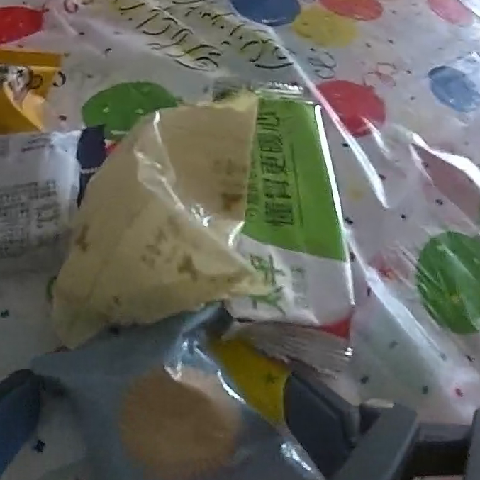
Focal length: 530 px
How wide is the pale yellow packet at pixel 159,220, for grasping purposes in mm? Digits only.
56
